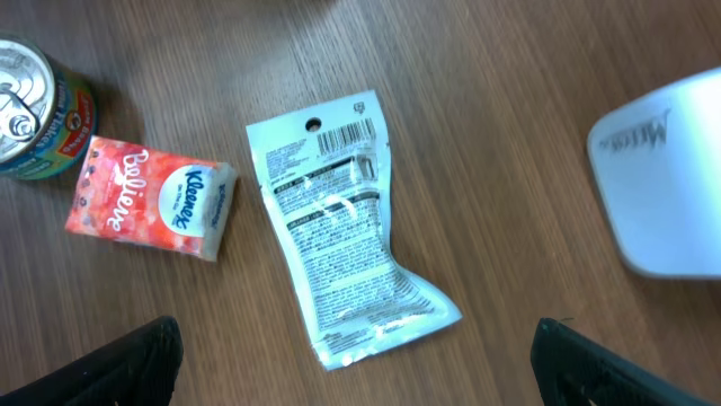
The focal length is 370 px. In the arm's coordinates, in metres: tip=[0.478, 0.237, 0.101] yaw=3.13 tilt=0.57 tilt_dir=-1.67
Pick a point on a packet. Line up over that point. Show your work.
Packet: at (372, 308)
Where the gripper would land: (347, 297)
Error right in the image: about 0.013 m
Error up in the image: about -0.005 m
Image right, in the arm's axes = (cos(yaw), sin(yaw)) = (cos(3.13), sin(3.13)) = (-1.000, 0.012)
Image up, in the arm's axes = (-sin(yaw), cos(yaw)) = (-0.012, -1.000)
Move = error right * image right + error up * image up = 0.013 * (-1.000, 0.012) + (-0.005) * (-0.012, -1.000) = (-0.013, 0.005) m
Goal = tip + move = (0.478, 0.237) + (-0.013, 0.005) = (0.465, 0.242) m
Distance to move = sqrt((-0.013)^2 + 0.005^2) = 0.014 m
Lined up before the move (within 0.02 m)? 0.014 < 0.02, so yes
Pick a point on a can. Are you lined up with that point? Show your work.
Can: at (49, 112)
Where the gripper would land: (347, 297)
Error right in the image: about -0.152 m
Error up in the image: about 0.092 m
Image right, in the arm's axes = (cos(yaw), sin(yaw)) = (cos(3.13), sin(3.13)) = (-1.000, 0.012)
Image up, in the arm's axes = (-sin(yaw), cos(yaw)) = (-0.012, -1.000)
Move = error right * image right + error up * image up = -0.152 * (-1.000, 0.012) + 0.092 * (-0.012, -1.000) = (0.151, -0.094) m
Goal = tip + move = (0.478, 0.237) + (0.151, -0.094) = (0.629, 0.143) m
Distance to move = sqrt(0.151^2 + (-0.094)^2) = 0.178 m
Lined up (within 0.02 m)? 0.178 >= 0.02, so no
